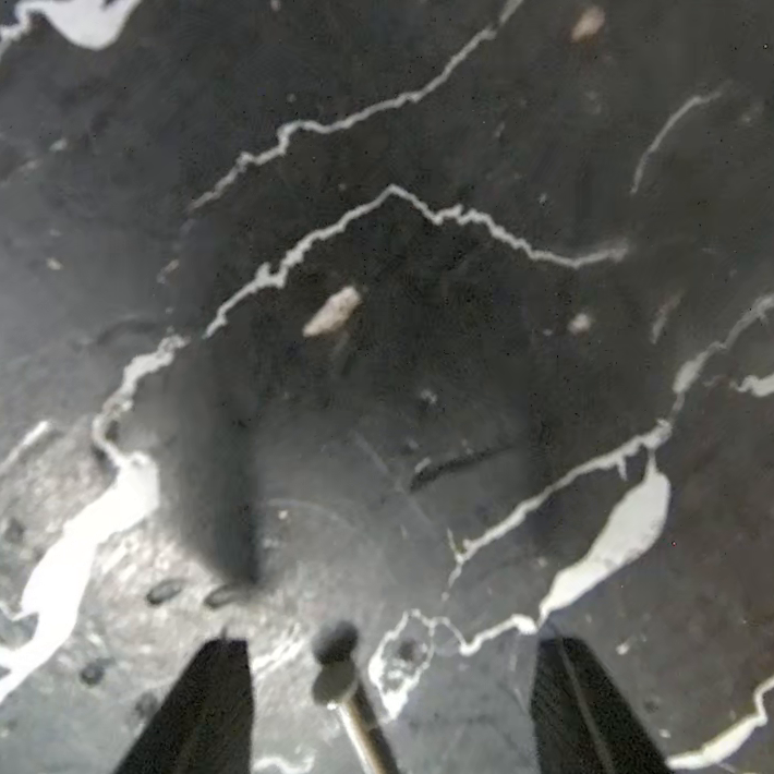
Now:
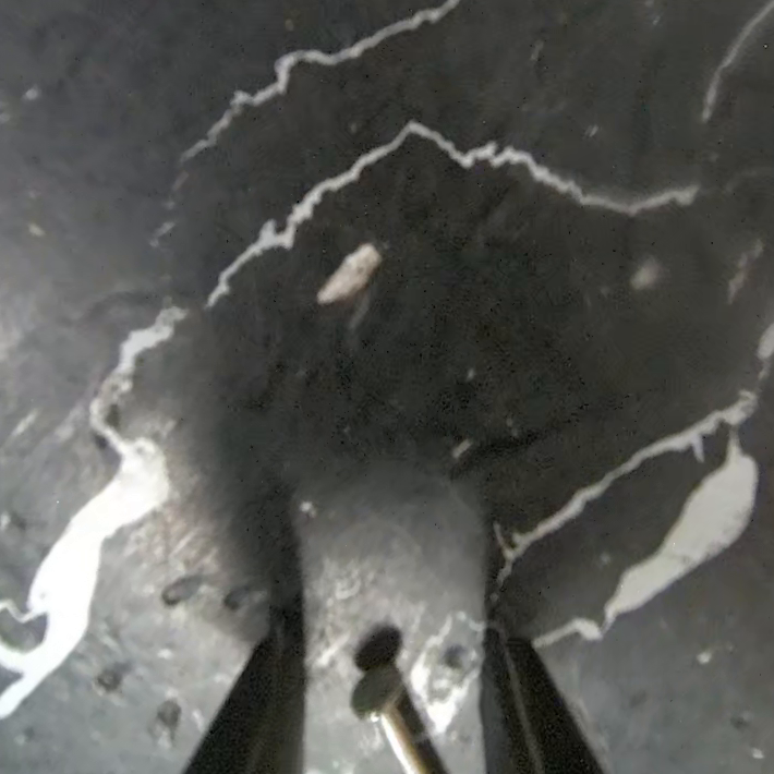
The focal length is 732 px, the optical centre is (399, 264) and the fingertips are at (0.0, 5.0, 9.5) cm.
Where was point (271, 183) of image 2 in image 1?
[268, 231]
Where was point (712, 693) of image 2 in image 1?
[628, 680]
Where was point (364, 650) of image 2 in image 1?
[326, 645]
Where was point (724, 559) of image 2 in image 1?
[641, 563]
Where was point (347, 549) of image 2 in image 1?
[317, 554]
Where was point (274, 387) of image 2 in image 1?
[261, 409]
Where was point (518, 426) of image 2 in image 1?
[472, 446]
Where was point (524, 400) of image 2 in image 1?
[478, 424]
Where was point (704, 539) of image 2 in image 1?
[625, 545]
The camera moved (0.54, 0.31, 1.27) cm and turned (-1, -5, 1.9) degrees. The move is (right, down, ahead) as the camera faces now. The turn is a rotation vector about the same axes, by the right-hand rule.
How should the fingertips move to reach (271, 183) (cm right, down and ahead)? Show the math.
Same point in image 1: (268, 231)
Lens distortion: small
Without the rotation = (268, 231) rotated by (1, 5, -1.9) degrees = (332, 222)
Parallax in x = 332 − 271 = 61 px
Pixels from centre = 332 − 399 = -67 px
Depth = (focal length × move right − pixels from centre × move ahead) ÷ parallax = (732 × 0.54 − (-67) × 1.27) ÷ 61 = (395.28 − (-85.09)) ÷ 61 = 480.37 ÷ 61 = 7.9 cm
Right of the camera = (x − centre x) × depth ÷ focal length = (271 − 399) × 7.9 ÷ 732 = -1.4 cm
Down from the camera = (y − centre y) × depth ÷ focal length = (183 − 264) × 7.9 ÷ 732 = -0.9 cm
From the fingertips = (right, down, depth) − fingertips = (-1.4, -0.9, 7.9) − (0.0, 5.0, 9.5) = (-1.4, -5.9, -1.6) cm
If I closed now, would that point be between the fingertips? no
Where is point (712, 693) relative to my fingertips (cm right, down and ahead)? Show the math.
Same point in image 1: (628, 680)
Lens distortion: small, but non-square pixels can throw off triangulation
Depth by eye ≈ 9.9 cm
Right of the camera ≈ 4.3 cm
Down from the camera ≈ 5.5 cm
From the fingertips = (right, down, depth) − fingertips = (4.3, 5.5, 9.9) − (0.0, 5.0, 9.5) = (4.3, 0.5, 0.4) cm
If I closed now, would that point be between the fingertips? maybe
